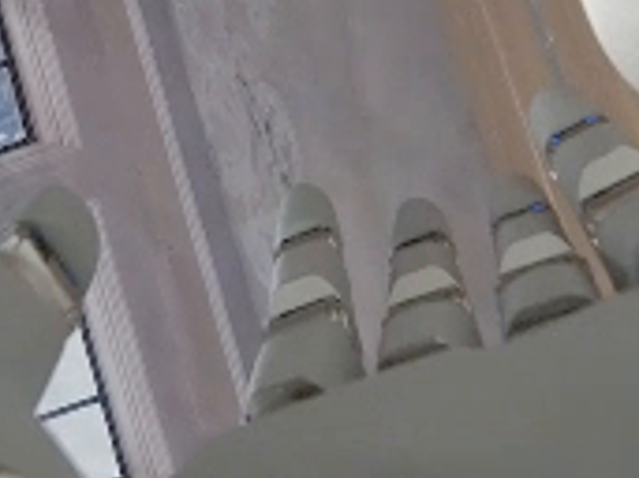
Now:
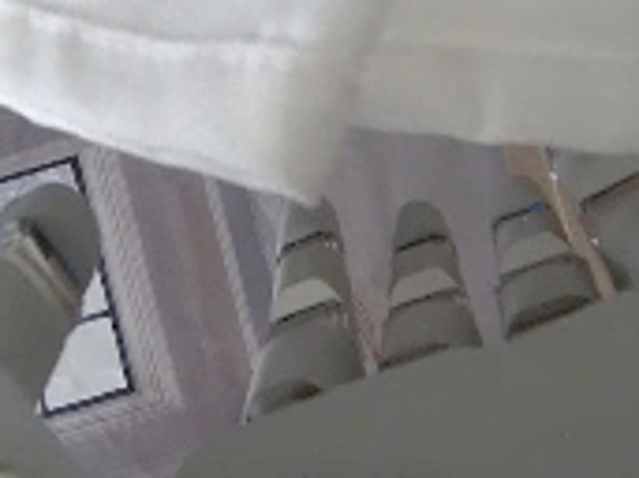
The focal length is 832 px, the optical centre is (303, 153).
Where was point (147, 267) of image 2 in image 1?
[140, 352]
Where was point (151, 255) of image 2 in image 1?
[144, 339]
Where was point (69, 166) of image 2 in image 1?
hidden
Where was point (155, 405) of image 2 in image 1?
out of view
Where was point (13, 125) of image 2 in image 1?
out of view
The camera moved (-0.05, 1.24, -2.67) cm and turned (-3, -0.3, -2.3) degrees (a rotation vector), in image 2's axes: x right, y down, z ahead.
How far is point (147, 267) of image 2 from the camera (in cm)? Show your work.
Same point in image 1: (140, 352)
Lens distortion: small, but non-square pixels can throw off triangulation
Estimated depth: about 60.1 cm
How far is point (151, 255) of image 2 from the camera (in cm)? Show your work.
Same point in image 1: (144, 339)
Lens distortion: small, but non-square pixels can throw off triangulation
Estimated depth: about 60.1 cm
